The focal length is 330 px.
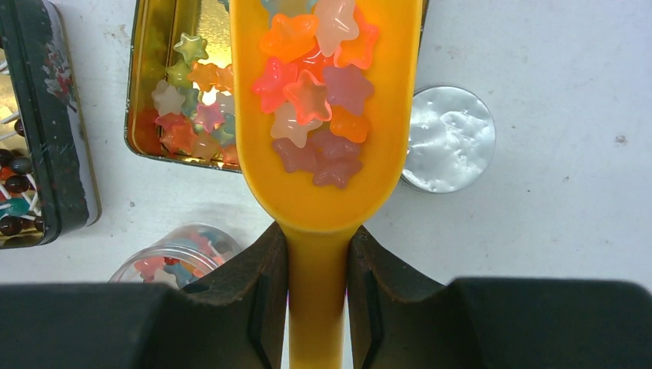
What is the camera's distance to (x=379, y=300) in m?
0.060

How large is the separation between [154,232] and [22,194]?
9.6 centimetres

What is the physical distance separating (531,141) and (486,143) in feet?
0.143

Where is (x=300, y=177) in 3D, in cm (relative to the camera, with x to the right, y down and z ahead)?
(-0.8, -0.2, 11.6)

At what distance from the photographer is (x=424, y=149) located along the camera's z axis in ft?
0.838

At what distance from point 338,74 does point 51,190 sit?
0.212 metres

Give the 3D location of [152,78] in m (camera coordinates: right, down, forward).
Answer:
(-0.114, -0.071, 0.221)

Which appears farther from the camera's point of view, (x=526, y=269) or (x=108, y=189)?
(x=526, y=269)

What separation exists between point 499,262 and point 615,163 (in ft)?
0.411

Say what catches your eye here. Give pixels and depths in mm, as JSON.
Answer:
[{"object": "orange scoop", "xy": [323, 204], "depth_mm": 115}]

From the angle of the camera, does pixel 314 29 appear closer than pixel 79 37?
Yes

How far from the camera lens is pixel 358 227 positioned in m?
0.117

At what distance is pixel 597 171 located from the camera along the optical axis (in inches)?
10.73

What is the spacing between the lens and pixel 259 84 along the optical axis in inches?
4.39

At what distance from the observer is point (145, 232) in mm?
265

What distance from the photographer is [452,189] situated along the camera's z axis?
263mm

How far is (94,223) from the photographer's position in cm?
26.2

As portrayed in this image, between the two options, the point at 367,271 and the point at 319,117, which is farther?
the point at 319,117
